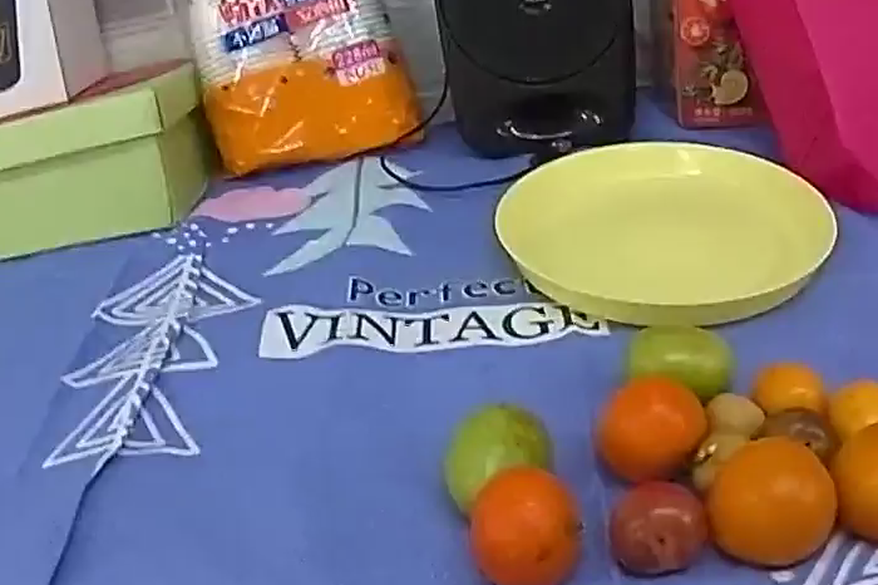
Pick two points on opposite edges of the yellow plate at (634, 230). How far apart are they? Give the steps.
Actual span ≈ 18.1 cm
Opposite edges: (497, 233), (835, 233)
Apparent span = 835 - 497 = 338 px
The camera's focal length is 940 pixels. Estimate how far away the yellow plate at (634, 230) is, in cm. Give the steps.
Depth = focal length · actual span / apparent span = 940 · 18.1 / 338 = 50.3 cm
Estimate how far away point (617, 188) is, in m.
0.555
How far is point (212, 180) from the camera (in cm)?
63.7
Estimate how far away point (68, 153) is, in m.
0.545
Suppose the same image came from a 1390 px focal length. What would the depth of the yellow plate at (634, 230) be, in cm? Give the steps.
Depth = focal length · actual span / apparent span = 1390 · 18.1 / 338 = 74.4 cm
